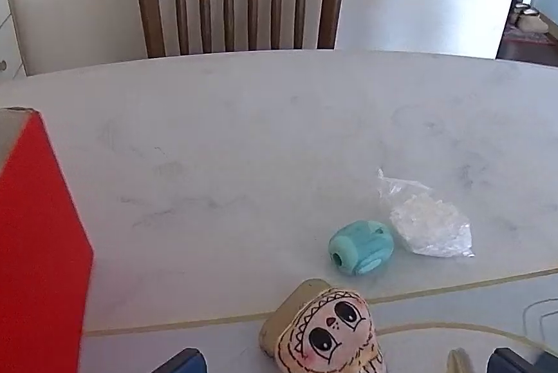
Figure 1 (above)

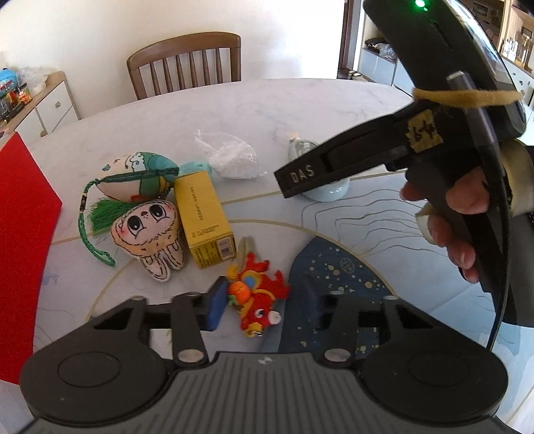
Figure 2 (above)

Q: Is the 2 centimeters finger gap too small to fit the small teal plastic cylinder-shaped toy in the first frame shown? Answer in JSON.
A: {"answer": true}
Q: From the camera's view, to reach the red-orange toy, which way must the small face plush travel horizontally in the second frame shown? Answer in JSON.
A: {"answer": "right"}
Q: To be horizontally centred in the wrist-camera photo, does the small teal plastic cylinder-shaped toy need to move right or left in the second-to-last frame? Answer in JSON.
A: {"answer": "left"}
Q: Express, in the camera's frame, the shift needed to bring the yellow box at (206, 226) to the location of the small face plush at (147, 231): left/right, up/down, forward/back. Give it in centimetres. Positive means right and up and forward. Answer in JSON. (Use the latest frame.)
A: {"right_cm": -4.1, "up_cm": -0.3, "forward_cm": -0.6}
